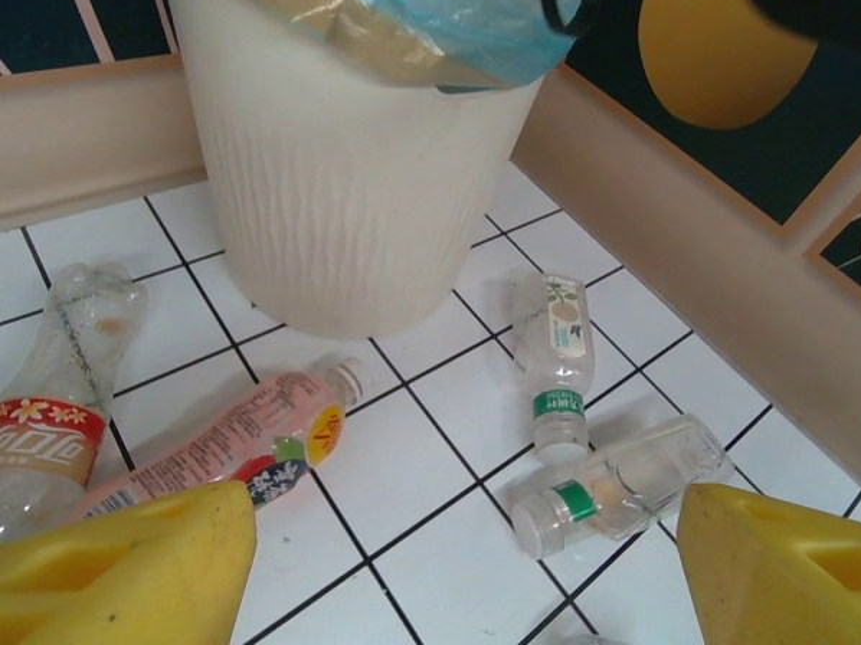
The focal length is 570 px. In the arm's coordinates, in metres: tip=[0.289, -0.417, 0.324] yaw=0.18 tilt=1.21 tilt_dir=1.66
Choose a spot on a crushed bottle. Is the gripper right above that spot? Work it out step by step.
Crushed bottle: at (58, 402)
Going straight down, the gripper lands: below the picture
Error right in the picture ~ -0.190 m
Error up in the picture ~ 0.146 m
Picture right, in the arm's axes = (cos(yaw), sin(yaw)) = (cos(0.18), sin(0.18)) = (0.984, 0.179)
Picture up, in the arm's axes = (-sin(yaw), cos(yaw)) = (-0.179, 0.984)
Move = error right * picture right + error up * picture up = -0.190 * (0.984, 0.179) + 0.146 * (-0.179, 0.984) = (-0.213, 0.110) m
Goal = tip + move = (0.289, -0.417) + (-0.213, 0.110) = (0.076, -0.307) m
Length of the move = sqrt((-0.213)**2 + 0.110**2) = 0.240 m
Lined up (within 0.02 m)? 0.240 >= 0.02, so no
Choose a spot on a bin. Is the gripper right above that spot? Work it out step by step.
Bin: at (362, 170)
Going straight down, the gripper lands: below the picture
Error right in the picture ~ -0.032 m
Error up in the picture ~ 0.258 m
Picture right, in the arm's axes = (cos(yaw), sin(yaw)) = (cos(0.18), sin(0.18)) = (0.984, 0.179)
Picture up, in the arm's axes = (-sin(yaw), cos(yaw)) = (-0.179, 0.984)
Move = error right * picture right + error up * picture up = -0.032 * (0.984, 0.179) + 0.258 * (-0.179, 0.984) = (-0.078, 0.248) m
Goal = tip + move = (0.289, -0.417) + (-0.078, 0.248) = (0.211, -0.169) m
Length of the move = sqrt((-0.078)**2 + 0.248**2) = 0.260 m
Lined up (within 0.02 m)? 0.260 >= 0.02, so no
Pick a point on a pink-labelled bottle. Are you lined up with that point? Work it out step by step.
Pink-labelled bottle: at (218, 451)
Going straight down, the gripper lands: below the picture
Error right in the picture ~ -0.090 m
Error up in the picture ~ 0.125 m
Picture right, in the arm's axes = (cos(yaw), sin(yaw)) = (cos(0.18), sin(0.18)) = (0.984, 0.179)
Picture up, in the arm's axes = (-sin(yaw), cos(yaw)) = (-0.179, 0.984)
Move = error right * picture right + error up * picture up = -0.090 * (0.984, 0.179) + 0.125 * (-0.179, 0.984) = (-0.111, 0.107) m
Goal = tip + move = (0.289, -0.417) + (-0.111, 0.107) = (0.178, -0.310) m
Length of the move = sqrt((-0.111)**2 + 0.107**2) = 0.154 m
Lined up (within 0.02 m)? 0.154 >= 0.02, so no
